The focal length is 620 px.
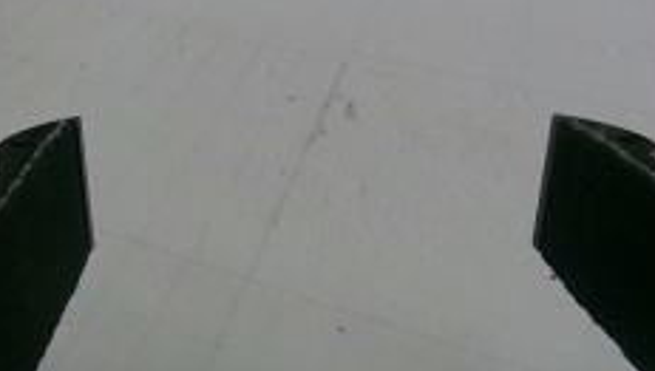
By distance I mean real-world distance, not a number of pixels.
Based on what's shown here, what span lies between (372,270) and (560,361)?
0.057 metres

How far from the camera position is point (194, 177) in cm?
22.1

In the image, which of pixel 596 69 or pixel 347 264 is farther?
pixel 596 69

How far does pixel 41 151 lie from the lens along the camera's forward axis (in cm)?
8.0

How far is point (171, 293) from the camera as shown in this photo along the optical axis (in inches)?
7.45

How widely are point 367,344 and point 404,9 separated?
181mm

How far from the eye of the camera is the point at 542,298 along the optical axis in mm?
201

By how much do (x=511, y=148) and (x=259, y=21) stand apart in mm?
129

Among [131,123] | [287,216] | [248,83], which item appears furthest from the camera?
[248,83]

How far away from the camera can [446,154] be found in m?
0.240

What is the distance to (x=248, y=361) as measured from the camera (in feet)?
0.584

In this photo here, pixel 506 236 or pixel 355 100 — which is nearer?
pixel 506 236

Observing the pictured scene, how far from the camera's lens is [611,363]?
0.190 metres

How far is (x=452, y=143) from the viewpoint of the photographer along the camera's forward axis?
0.801 ft

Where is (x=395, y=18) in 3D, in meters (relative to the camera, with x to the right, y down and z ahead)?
(0.033, -0.082, 0.300)

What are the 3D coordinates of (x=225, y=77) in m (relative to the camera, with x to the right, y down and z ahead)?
(-0.044, -0.047, 0.260)

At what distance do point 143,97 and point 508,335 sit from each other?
0.530 feet

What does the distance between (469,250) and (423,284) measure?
22 mm

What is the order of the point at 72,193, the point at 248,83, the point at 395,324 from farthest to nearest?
the point at 248,83 → the point at 395,324 → the point at 72,193

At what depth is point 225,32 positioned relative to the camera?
28.3 cm

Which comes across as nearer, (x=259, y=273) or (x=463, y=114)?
(x=259, y=273)

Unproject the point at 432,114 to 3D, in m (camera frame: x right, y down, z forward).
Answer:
(0.041, -0.029, 0.254)

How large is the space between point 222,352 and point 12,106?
141 millimetres
